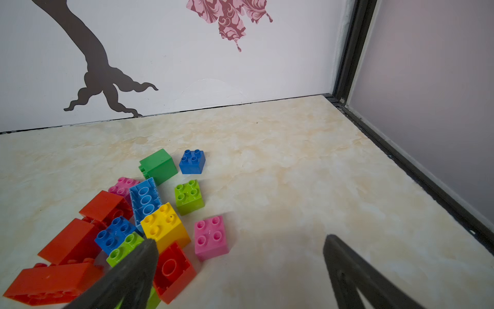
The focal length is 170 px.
Question: In the image, to move the yellow brick at pixel (162, 224) to the green brick at pixel (157, 166), is the direction down or up?
Answer: Up

Question: In the wrist camera's frame, what's the left/right, up/down and forward/back translation from the pink brick at pixel (210, 235) to the yellow brick at pixel (162, 224)? (in millimetres)
Answer: Left: 48 millimetres, up: 13 millimetres, back: 6 millimetres

Question: What direction should the gripper shift laterally to get closer to the green brick at pixel (157, 166)?
Answer: Left

